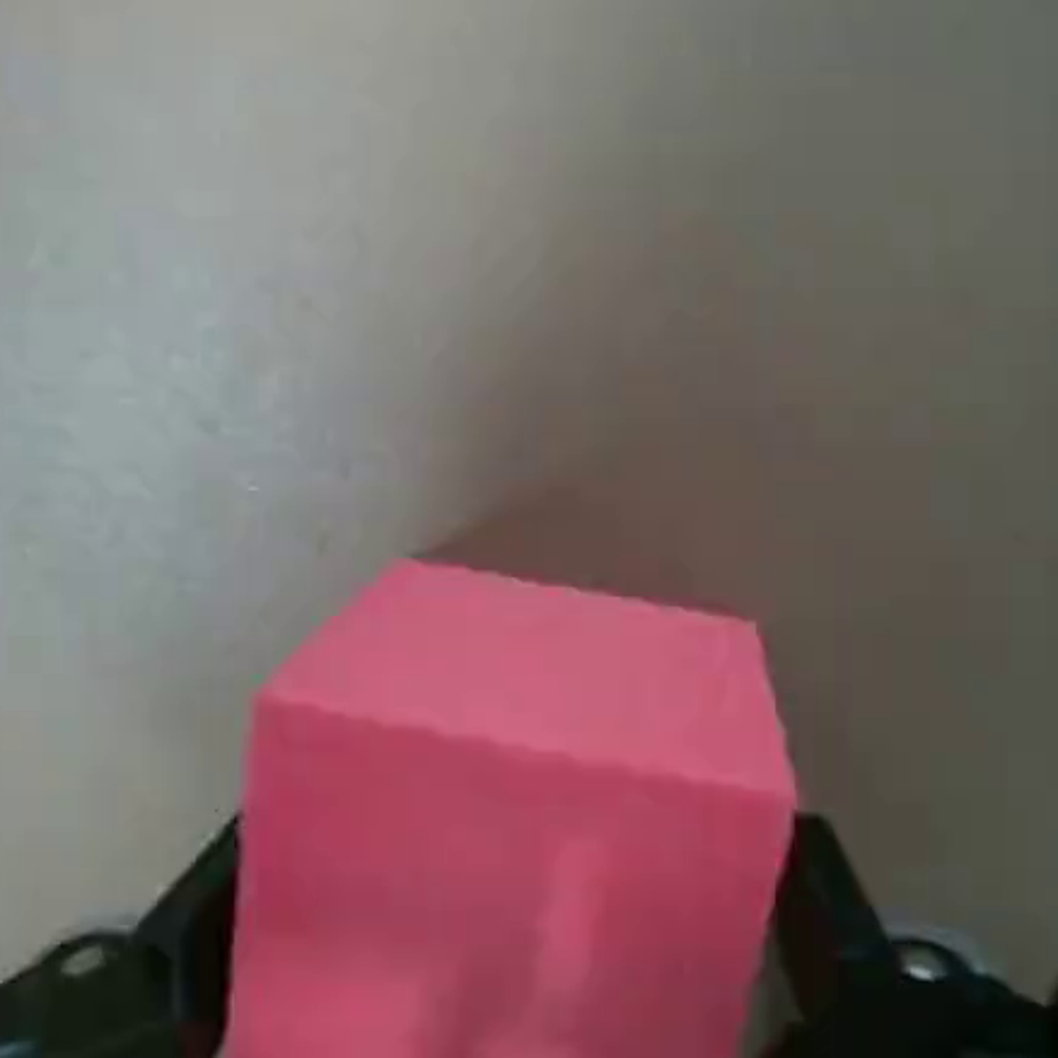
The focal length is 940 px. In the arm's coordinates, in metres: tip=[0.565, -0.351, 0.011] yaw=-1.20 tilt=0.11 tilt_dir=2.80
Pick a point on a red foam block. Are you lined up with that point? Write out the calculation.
Red foam block: pixel (520, 803)
Going straight down, the gripper lands at: (536, 836)
Error right in the picture ≈ 0.005 m
Error up in the picture ≈ 0.028 m
Picture right, in the arm's axes = (cos(yaw), sin(yaw)) = (cos(-1.20), sin(-1.20)) = (0.362, -0.932)
Picture up, in the arm's axes = (-sin(yaw), cos(yaw)) = (0.932, 0.362)
Move = error right × picture right + error up × picture up = 0.005 × (0.362, -0.932) + 0.028 × (0.932, 0.362) = (0.028, 0.005) m
Target = tip + move = (0.565, -0.351) + (0.028, 0.005) = (0.593, -0.346) m
Length of the move = √(0.028² + 0.005²) = 0.028 m
Lined up (within 0.02 m)? 0.028 ≥ 0.02, so no
